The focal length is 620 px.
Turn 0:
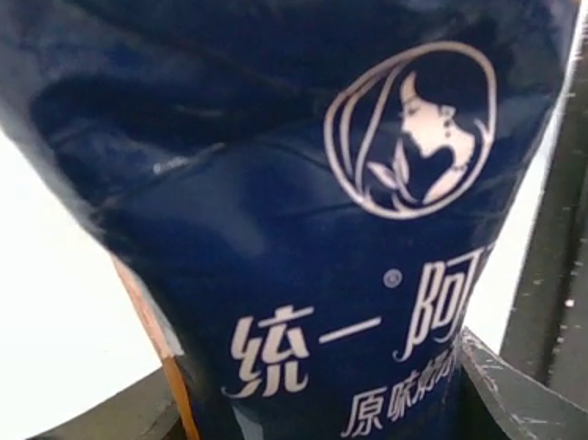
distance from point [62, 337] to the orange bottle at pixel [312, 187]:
41 centimeters
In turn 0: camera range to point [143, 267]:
6 centimeters
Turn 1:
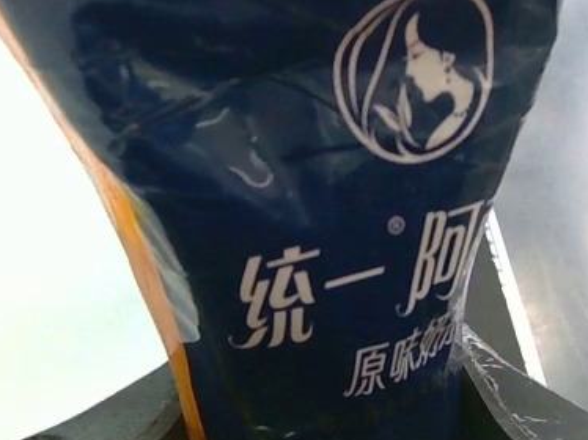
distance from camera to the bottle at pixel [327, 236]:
6 centimeters
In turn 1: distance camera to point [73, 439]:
8 centimeters
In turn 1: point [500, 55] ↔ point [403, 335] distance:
3 centimeters
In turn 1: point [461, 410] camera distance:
10 centimeters
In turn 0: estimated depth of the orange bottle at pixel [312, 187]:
6 centimeters
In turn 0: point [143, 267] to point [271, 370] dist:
2 centimeters
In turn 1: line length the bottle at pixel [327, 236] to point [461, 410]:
5 centimeters
